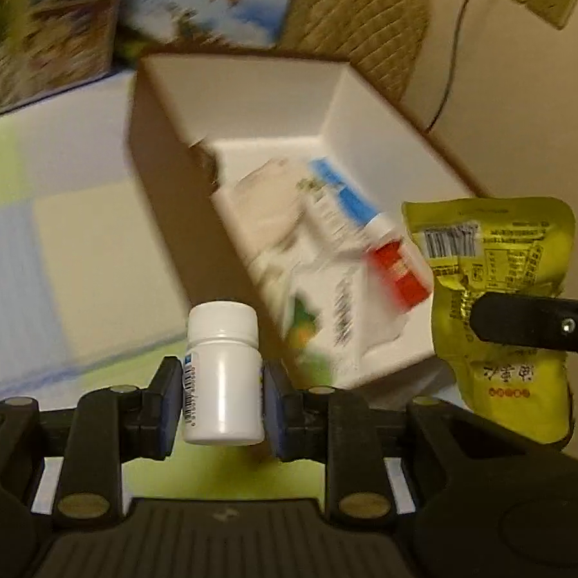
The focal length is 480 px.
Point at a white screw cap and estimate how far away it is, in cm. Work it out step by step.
Location: (223, 322)
Opposite edges: (188, 322), (257, 325)
Apparent size = √((257 − 188)² + (325 − 322)²) = 69 px
True size ≈ 2.4 cm
Distance = focal length × true size / apparent size = 480 × 2.4 / 69 = 16.7 cm
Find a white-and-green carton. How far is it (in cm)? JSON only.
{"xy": [321, 307], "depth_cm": 33.3}
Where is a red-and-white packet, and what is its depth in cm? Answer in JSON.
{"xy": [398, 269], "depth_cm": 41.8}
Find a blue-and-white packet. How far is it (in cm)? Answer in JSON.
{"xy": [344, 192], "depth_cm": 50.2}
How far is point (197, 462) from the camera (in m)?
0.29
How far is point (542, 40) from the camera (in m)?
0.63
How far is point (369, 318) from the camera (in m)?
0.40
